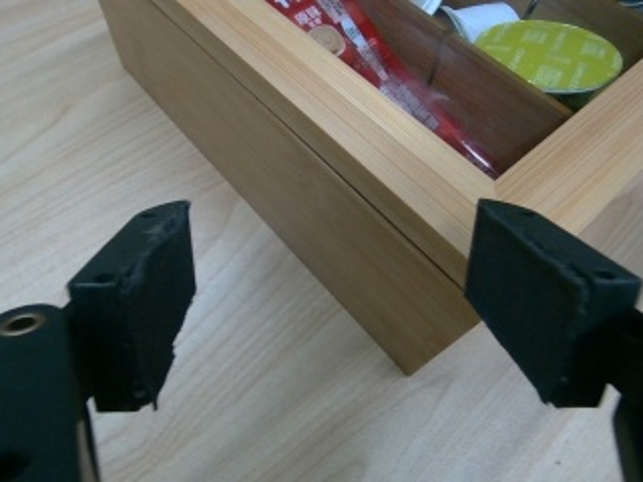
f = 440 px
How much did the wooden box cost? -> Can't tell from the photo.
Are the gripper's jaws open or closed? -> The jaws are open, with a wide gap between them.
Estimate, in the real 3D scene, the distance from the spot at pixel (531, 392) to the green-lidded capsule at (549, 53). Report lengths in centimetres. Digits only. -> 13.4
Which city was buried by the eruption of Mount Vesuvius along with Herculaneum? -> Pompeii
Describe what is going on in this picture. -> A robot gripper with two dark jaws is held over a light wood-grain surface. Between and beyond the jaws is a wooden box with compartments, holding red packaging and a round item with a patterned green lid.
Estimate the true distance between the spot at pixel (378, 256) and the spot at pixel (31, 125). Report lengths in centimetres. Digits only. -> 20.0
